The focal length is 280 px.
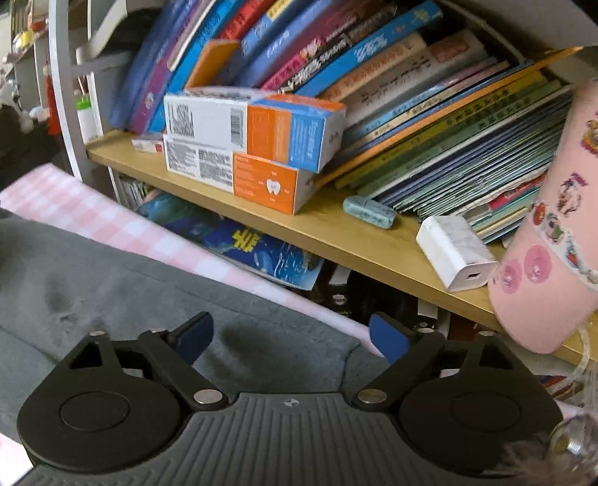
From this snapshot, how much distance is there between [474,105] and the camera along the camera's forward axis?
13.6 cm

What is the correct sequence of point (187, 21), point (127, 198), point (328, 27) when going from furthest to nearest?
point (127, 198) > point (187, 21) > point (328, 27)

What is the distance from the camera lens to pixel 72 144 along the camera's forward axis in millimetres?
279

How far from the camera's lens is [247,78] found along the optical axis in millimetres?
215

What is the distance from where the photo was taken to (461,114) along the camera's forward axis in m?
0.145

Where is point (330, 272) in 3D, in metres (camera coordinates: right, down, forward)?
(0.048, 0.027, 0.319)

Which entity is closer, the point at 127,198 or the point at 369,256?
the point at 369,256

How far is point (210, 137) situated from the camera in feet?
0.653

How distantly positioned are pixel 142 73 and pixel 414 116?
1.039 ft

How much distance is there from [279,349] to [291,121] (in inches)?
5.49

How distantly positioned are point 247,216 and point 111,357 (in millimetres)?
160

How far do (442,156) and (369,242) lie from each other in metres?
0.083

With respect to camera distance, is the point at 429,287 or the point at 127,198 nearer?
the point at 429,287

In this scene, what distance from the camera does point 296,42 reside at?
0.575 feet

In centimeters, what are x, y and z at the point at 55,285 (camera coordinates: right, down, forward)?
(-19.2, 3.0, 17.0)

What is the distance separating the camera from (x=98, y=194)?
28.8 centimetres

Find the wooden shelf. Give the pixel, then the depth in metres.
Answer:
(336, 239), 0.193 metres

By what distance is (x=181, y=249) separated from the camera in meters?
0.227
